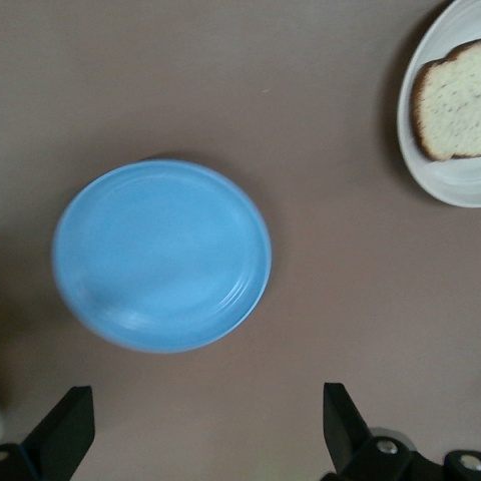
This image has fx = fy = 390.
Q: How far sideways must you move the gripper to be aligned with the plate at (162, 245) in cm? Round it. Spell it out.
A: six centimetres to the left
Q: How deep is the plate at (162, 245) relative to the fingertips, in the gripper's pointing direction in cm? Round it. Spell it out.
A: twenty-two centimetres
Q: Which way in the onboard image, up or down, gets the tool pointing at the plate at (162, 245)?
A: up
